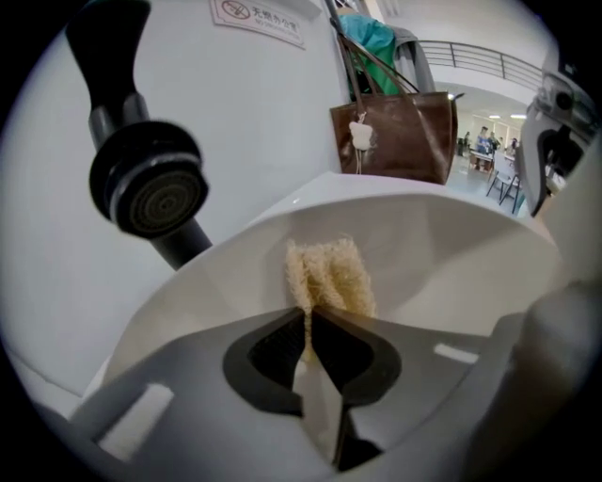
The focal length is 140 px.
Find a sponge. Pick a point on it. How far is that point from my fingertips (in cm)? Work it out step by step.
Where the fingertips would meet: pixel (311, 305), depth ≈ 11.0 cm
Sponge: pixel (329, 276), depth ≈ 11.1 cm
Forward = object depth − fingertip depth = 11.1 − 11.0 = 0.1 cm
Right of the fingertips ≈ 1.4 cm
Down from the fingertips ≈ -2.4 cm
Distance = √(forward² + right² + down²) = √(0.1² + 1.4² + (-2.4)²) = 2.8 cm
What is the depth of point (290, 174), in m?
0.290
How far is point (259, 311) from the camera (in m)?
0.108
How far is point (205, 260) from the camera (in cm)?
8.6
